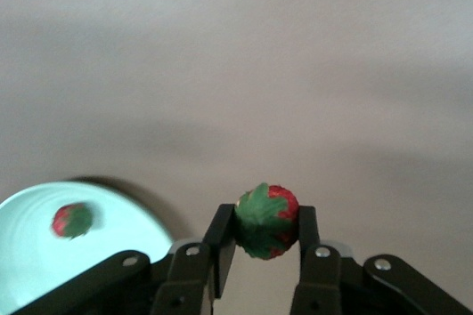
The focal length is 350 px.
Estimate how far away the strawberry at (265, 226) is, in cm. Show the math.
True span ≈ 3.3 cm
Edge pixels: (264, 259), (268, 184)
Span in the image = √((268 − 264)² + (259 − 184)²) = 75 px
Distance = focal length × true span ÷ span in the image = 350 × 3.3 ÷ 75 = 15.4 cm
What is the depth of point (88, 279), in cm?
10.0
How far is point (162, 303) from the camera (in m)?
0.084
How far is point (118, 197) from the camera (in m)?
0.302
